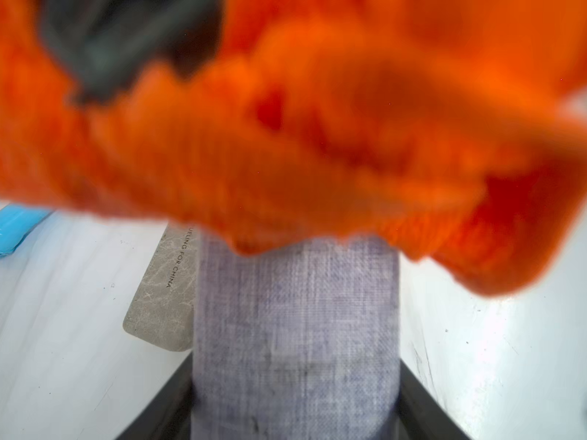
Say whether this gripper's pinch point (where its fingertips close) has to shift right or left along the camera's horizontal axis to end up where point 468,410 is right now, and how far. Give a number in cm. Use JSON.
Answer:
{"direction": "right", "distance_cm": 13.0}

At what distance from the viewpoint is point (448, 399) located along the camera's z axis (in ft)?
0.626

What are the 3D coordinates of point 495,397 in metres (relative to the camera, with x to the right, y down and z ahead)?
(0.150, 0.123, 0.186)

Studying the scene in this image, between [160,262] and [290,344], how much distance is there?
0.726 feet

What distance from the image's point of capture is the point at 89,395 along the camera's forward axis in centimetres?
24.2

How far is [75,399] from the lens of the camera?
0.799ft

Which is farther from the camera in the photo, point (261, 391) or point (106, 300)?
point (106, 300)

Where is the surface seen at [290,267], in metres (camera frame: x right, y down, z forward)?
(-0.001, 0.012, 0.066)

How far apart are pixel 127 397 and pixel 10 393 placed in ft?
0.458

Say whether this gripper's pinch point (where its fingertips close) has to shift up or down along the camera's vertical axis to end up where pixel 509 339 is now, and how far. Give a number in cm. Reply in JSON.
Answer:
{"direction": "down", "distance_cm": 4.0}

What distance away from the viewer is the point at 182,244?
0.246m

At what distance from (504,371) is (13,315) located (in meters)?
0.503

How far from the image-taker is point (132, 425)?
0.227 ft

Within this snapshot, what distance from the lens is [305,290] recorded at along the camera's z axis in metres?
0.065

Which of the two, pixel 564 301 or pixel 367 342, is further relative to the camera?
pixel 564 301

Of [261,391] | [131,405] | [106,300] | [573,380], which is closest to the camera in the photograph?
[261,391]

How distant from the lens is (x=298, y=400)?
6.3cm

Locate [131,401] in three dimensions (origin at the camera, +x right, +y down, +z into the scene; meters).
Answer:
(-0.152, 0.158, 0.233)

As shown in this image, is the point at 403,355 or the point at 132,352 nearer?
the point at 403,355

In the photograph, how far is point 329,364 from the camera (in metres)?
0.064

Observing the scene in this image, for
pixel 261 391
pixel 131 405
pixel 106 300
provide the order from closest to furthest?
pixel 261 391 → pixel 131 405 → pixel 106 300

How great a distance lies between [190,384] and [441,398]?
20.2cm

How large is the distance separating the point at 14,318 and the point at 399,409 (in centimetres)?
42.4

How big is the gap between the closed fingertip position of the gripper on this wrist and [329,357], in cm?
3.7

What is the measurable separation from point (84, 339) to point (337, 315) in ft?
1.058

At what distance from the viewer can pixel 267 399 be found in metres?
0.063

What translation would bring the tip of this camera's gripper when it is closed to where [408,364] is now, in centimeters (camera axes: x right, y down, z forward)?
(9.3, 6.1, 10.7)
